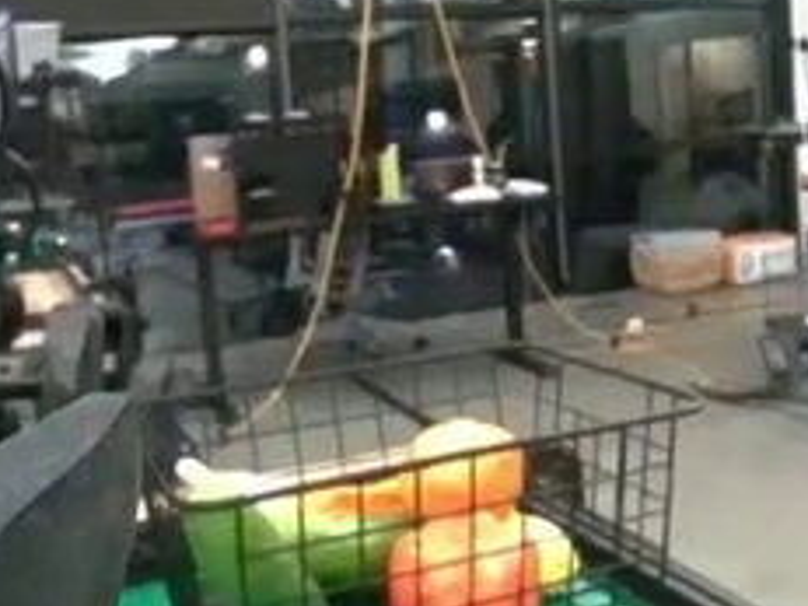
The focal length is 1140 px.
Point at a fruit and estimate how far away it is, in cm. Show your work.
Position in the image: (466, 562)
Endpoints: (390, 583), (536, 583)
Apparent span = 536 - 390 = 146 px
Physical span ~ 7.7 cm
Depth = focal length * physical span / apparent span = 1140 * 7.7 / 146 = 60.1 cm
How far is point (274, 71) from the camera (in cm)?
457.7
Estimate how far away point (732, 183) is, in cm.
544.6
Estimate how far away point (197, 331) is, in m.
4.213
